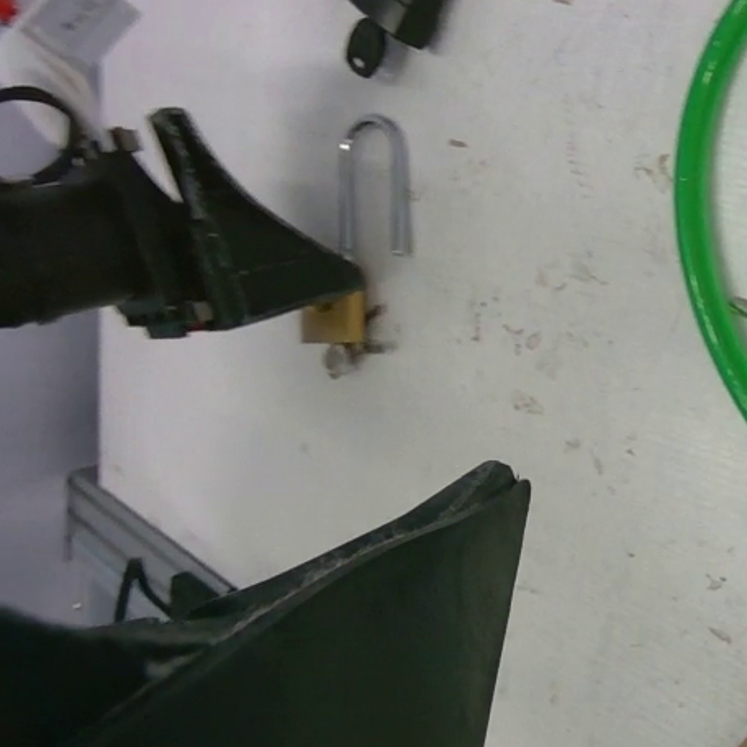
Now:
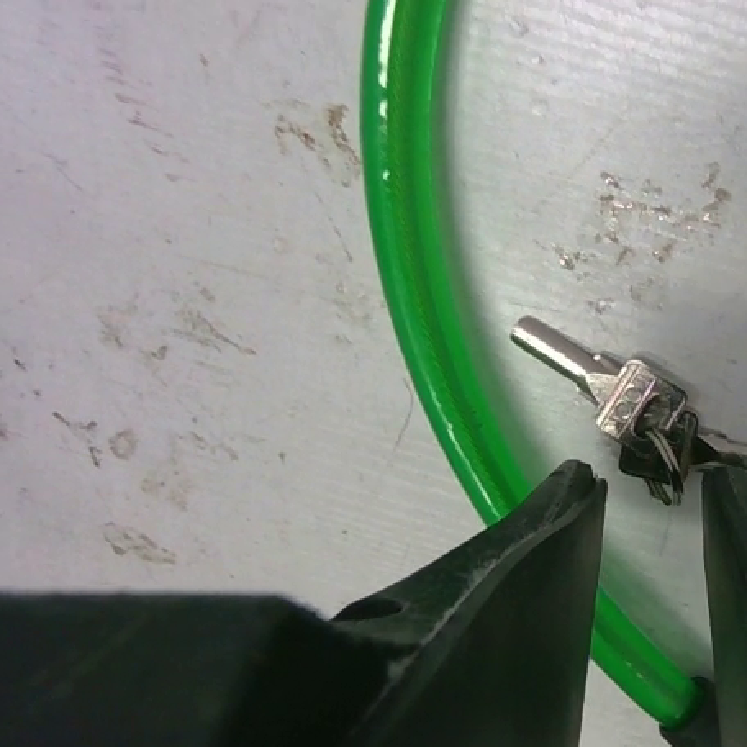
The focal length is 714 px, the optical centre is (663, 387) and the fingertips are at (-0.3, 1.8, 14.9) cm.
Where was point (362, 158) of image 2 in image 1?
[673, 178]
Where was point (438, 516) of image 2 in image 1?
[688, 378]
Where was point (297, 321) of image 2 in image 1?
[630, 265]
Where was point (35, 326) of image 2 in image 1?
[507, 278]
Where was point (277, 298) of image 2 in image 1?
[622, 253]
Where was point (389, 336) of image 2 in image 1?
[674, 269]
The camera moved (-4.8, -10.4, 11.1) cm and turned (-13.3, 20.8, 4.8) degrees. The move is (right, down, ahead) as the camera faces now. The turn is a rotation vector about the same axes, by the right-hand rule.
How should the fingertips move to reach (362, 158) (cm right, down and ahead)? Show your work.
Match in image 1: (673, 178)
Lens distortion: small
Without the rotation = (673, 178) rotated by (13.3, -20.8, -4.8) degrees = (359, -32)
Parallax in y = -32 − 158 = -190 px
Pixels from centre = -32 − 387 = -419 px
Depth = (focal length × move down − pixels from centre × move ahead) ÷ parallax = (714 × (-10.4) − (-419) × 11.1) ÷ (-190) = (-7425.6 − (-4650.9)) ÷ (-190) = -2774.7 ÷ (-190) = 14.6 cm
Right of the camera = (x − centre x) × depth ÷ focal length = (362 − 663) × 14.6 ÷ 714 = -6.2 cm
Down from the camera = (y − centre y) × depth ÷ focal length = (158 − 387) × 14.6 ÷ 714 = -4.7 cm
From the fingertips = (right, down, depth) − fingertips = (-6.2, -4.7, 14.6) − (-0.3, 1.8, 14.9) = (-5.9, -6.5, -0.3) cm
Between the fingers? no
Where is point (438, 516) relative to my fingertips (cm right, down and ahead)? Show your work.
Match in image 1: (688, 378)
Lens distortion: small
Without the rotation = (688, 378) rotated by (13.3, -20.8, -4.8) degrees = (407, 211)
Parallax in y = 211 − 516 = -305 px
Pixels from centre = 211 − 387 = -176 px
Depth = (focal length × move down − pixels from centre × move ahead) ÷ parallax = (714 × (-10.4) − (-176) × 11.1) ÷ (-305) = (-7425.6 − (-1953.6)) ÷ (-305) = -5472 ÷ (-305) = 17.9 cm
Right of the camera = (x − centre x) × depth ÷ focal length = (438 − 663) × 17.9 ÷ 714 = -5.6 cm
Down from the camera = (y − centre y) × depth ÷ focal length = (516 − 387) × 17.9 ÷ 714 = 3.2 cm
From the fingertips = (right, down, depth) − fingertips = (-5.6, 3.2, 17.9) − (-0.3, 1.8, 14.9) = (-5.3, 1.4, 3.0) cm
Between the fingers? no
